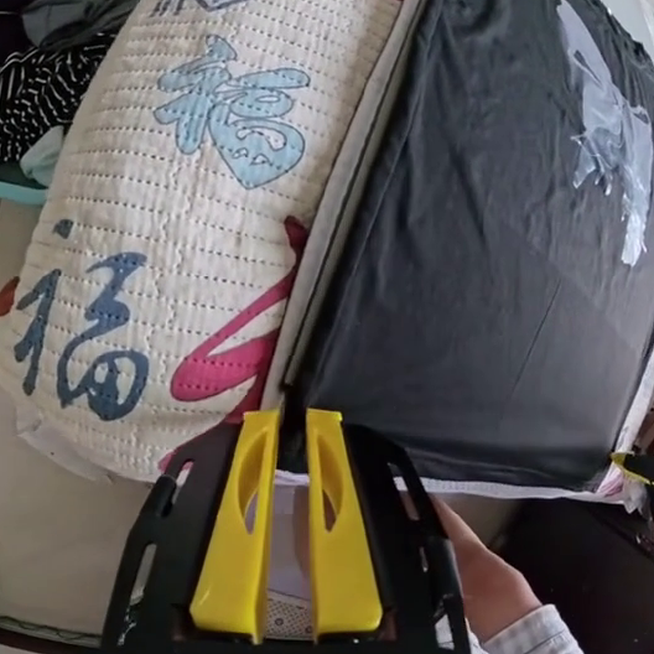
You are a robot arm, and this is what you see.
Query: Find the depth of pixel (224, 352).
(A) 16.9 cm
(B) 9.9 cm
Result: (A) 16.9 cm
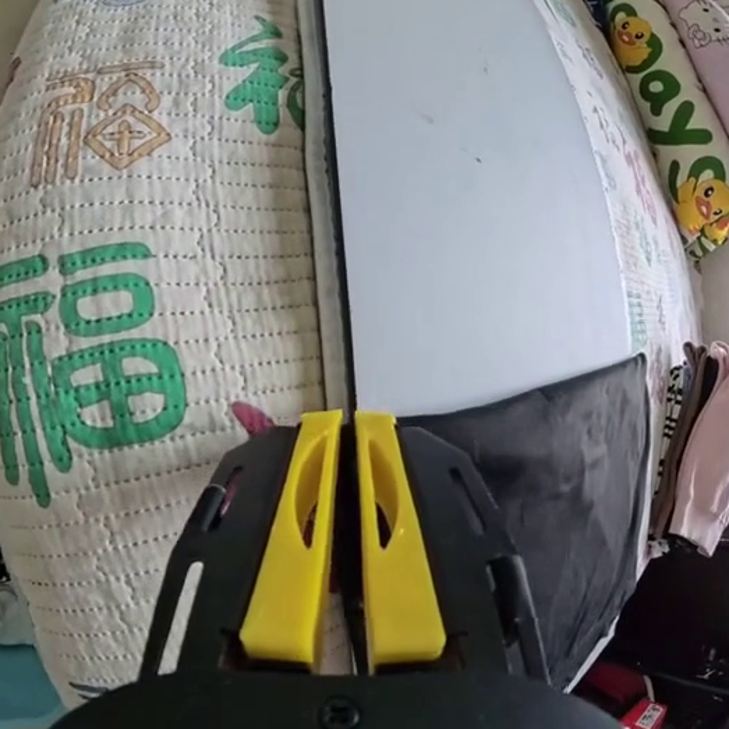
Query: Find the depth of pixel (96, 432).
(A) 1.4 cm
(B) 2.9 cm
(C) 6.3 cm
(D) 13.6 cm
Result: (D) 13.6 cm
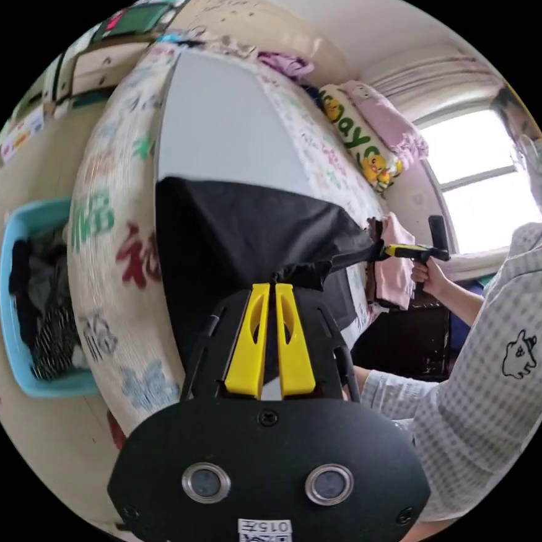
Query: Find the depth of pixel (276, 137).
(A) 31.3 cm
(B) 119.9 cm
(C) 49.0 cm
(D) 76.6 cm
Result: (C) 49.0 cm
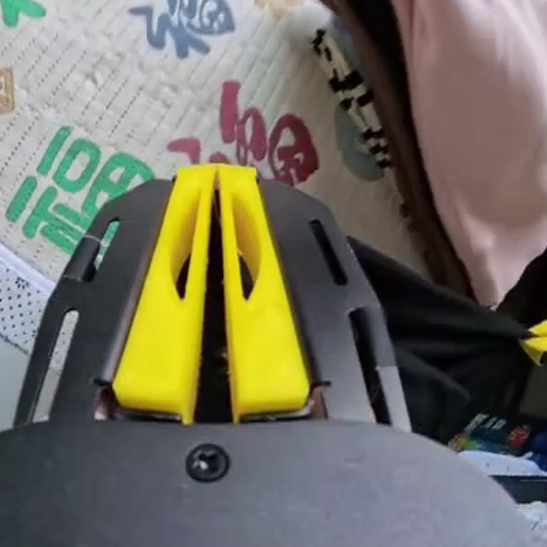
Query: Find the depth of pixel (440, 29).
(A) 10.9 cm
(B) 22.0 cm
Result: (B) 22.0 cm
